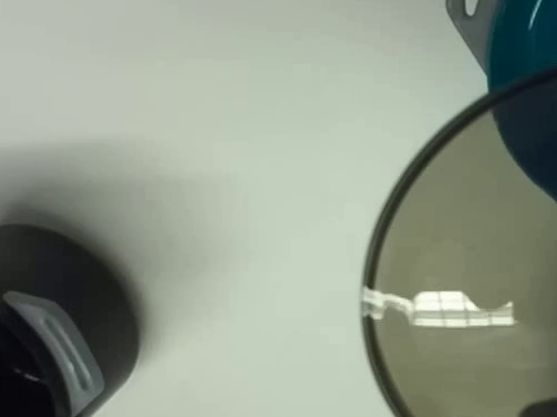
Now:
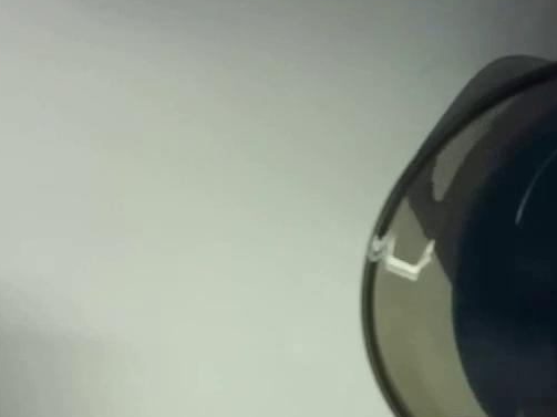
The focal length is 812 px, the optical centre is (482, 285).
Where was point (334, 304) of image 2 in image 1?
[393, 125]
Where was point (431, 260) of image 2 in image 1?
[471, 53]
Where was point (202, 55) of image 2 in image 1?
out of view
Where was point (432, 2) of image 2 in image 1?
out of view
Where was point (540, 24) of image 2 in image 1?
out of view
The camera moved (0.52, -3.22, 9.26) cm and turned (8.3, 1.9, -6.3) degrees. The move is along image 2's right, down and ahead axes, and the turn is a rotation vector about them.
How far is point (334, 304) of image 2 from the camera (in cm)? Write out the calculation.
Match in image 1: (393, 125)
Lens distortion: small
Without the rotation = (393, 125) rotated by (-8.3, -1.9, 6.3) degrees = (379, 234)
Parallax in y = 234 - 304 = -70 px
Pixels from centre = 234 - 285 = -51 px
Depth = (focal length * move down - pixels from centre * move ahead) / parallax = (812 * (-3.22) - (-51) * 9.26) / (-70) = (-2614.64 - (-472.26)) / (-70) = -2142.38 / (-70) = 30.6 cm
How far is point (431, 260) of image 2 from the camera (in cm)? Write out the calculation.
Match in image 1: (471, 53)
Lens distortion: small
Without the rotation = (471, 53) rotated by (-8.3, -1.9, 6.3) degrees = (463, 174)
Parallax in y = 174 - 260 = -86 px
Pixels from centre = 174 - 285 = -111 px
Depth = (focal length * move down - pixels from centre * move ahead) / parallax = (812 * (-3.22) - (-111) * 9.26) / (-86) = (-2614.64 - (-1027.86)) / (-86) = -1586.78 / (-86) = 18.5 cm
